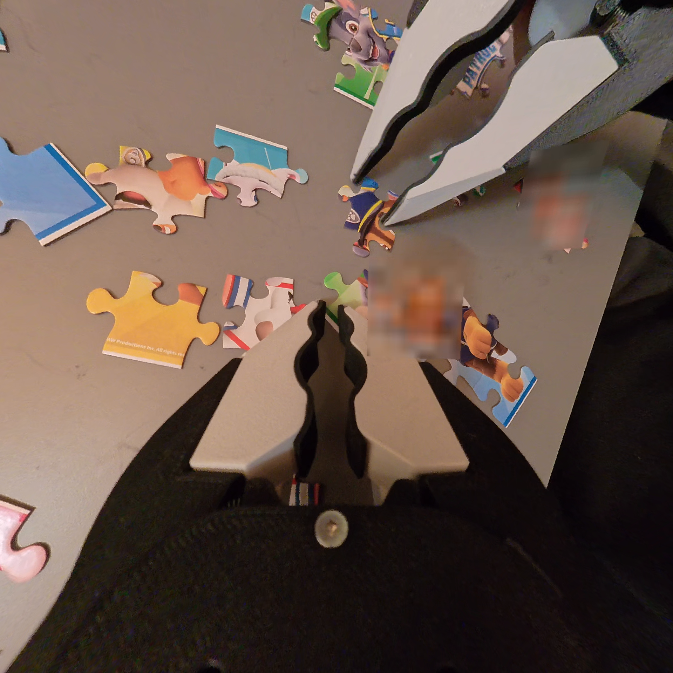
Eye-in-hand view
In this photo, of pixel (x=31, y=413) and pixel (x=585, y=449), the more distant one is pixel (x=585, y=449).
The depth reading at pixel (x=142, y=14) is 14.9 centimeters.
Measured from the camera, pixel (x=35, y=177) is 12.4 centimeters away.
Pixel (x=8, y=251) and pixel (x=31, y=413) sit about 6.8 centimeters from each other.
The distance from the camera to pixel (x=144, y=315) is 12.8 centimeters.
